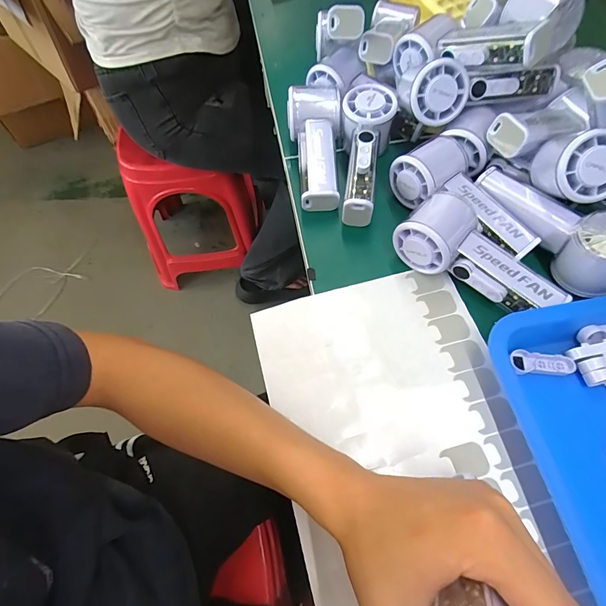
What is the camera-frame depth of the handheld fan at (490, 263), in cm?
33.9
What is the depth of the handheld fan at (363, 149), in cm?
40.6
